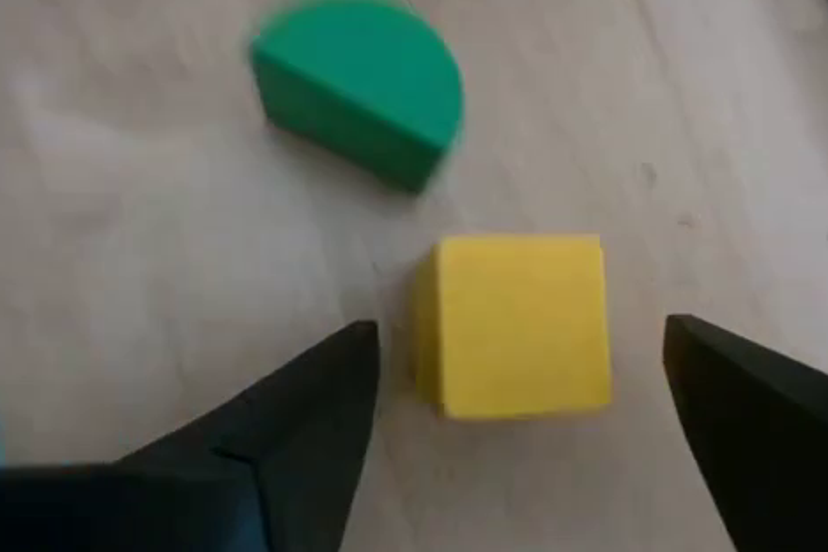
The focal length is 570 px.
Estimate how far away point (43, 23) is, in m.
0.113
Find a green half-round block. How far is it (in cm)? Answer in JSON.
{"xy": [363, 85], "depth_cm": 9.6}
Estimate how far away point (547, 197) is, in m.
0.134
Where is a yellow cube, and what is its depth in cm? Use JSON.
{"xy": [519, 321], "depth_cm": 9.6}
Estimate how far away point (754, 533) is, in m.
0.075
